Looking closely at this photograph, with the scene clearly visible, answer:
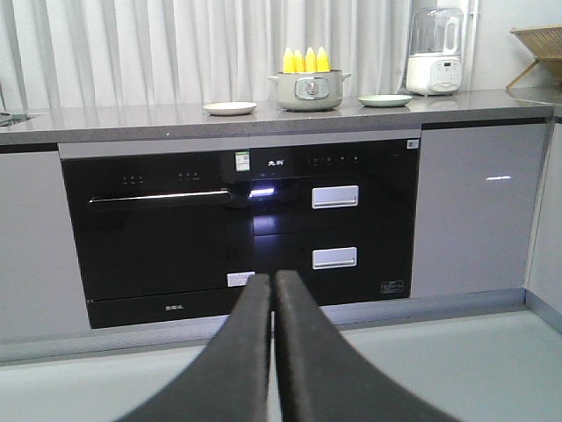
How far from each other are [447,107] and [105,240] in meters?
1.252

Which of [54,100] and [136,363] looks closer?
[136,363]

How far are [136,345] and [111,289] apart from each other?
24.9 cm

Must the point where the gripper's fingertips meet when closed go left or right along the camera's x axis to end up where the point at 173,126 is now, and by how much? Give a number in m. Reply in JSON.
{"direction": "left", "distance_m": 0.304}

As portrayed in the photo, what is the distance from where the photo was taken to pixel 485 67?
208.3 centimetres

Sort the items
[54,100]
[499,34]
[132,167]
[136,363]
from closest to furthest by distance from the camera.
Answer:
1. [132,167]
2. [136,363]
3. [54,100]
4. [499,34]

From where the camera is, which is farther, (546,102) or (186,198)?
(546,102)

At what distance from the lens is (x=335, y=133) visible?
4.743 ft

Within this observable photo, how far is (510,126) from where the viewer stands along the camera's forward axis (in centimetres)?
150.7

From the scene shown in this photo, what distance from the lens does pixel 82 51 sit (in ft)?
6.114

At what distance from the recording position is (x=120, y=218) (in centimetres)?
143.1

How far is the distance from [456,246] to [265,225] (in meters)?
0.729

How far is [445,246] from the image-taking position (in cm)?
163.6

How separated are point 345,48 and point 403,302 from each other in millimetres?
1134

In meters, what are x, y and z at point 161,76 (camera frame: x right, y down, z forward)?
(-0.481, -0.514, 1.922)

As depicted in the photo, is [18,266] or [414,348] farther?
[414,348]

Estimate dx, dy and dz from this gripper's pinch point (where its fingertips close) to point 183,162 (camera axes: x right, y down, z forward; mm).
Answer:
(-284, -132, 1291)

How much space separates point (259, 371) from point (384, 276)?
5.441 ft

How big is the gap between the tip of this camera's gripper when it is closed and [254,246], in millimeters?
1427

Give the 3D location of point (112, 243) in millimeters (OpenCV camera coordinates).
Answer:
(-525, 168, 1456)

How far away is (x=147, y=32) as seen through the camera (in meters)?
1.859

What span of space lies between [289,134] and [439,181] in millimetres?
570

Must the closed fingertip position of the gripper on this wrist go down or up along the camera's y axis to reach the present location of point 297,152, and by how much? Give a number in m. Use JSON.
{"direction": "up", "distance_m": 0.167}

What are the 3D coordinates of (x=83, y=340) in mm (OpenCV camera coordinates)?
(-665, 524, 1565)

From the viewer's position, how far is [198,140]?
139.5cm

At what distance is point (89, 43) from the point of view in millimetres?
1845

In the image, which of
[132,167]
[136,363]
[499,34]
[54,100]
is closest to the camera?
[132,167]
